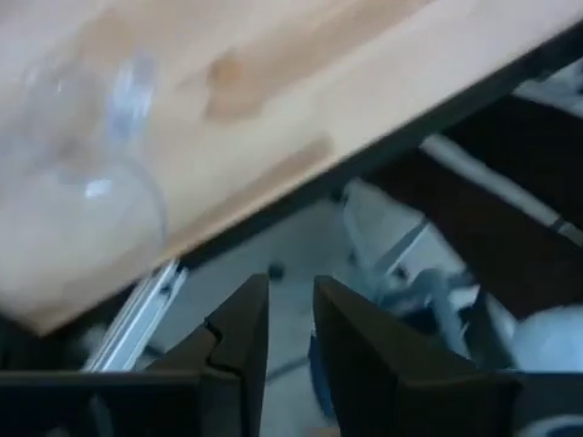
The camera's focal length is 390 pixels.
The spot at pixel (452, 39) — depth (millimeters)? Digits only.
234

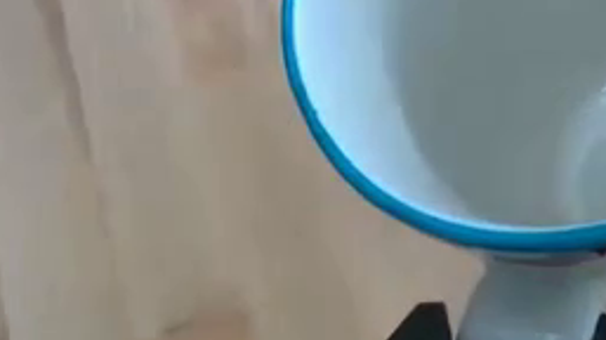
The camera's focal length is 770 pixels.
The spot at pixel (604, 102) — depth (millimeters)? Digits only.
136

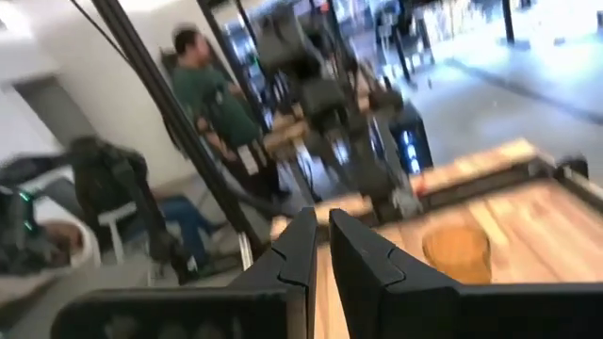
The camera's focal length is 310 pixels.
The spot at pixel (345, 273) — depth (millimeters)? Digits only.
87

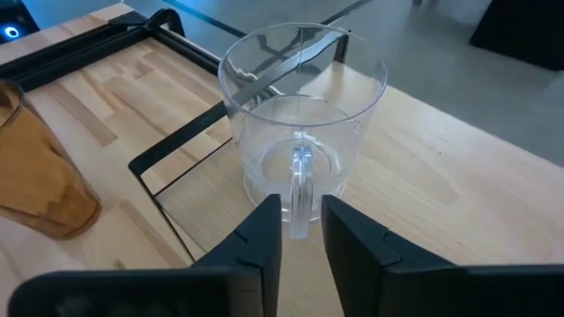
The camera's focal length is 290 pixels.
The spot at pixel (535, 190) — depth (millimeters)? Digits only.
183

